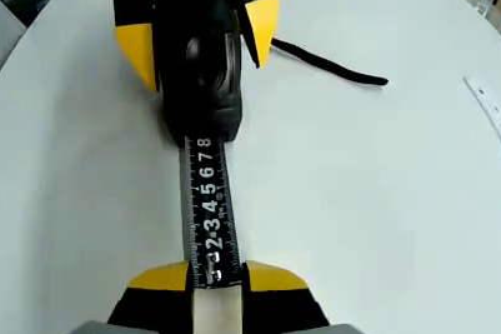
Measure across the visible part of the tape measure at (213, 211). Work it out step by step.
Actual size ≈ 2.2 cm
Edges: (186, 215), (231, 209)
Size in pixels = sqrt((231 - 186)^2 + (215 - 209)^2) = 45 px
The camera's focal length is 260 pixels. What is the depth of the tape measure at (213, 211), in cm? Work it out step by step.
Depth = focal length * actual size / size in pixels = 260 * 2.2 / 45 = 12.7 cm
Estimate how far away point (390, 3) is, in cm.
33.7
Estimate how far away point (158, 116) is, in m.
0.184
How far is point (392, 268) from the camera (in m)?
0.123
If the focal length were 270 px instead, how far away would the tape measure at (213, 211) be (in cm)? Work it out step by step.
Depth = focal length * actual size / size in pixels = 270 * 2.2 / 45 = 13.2 cm
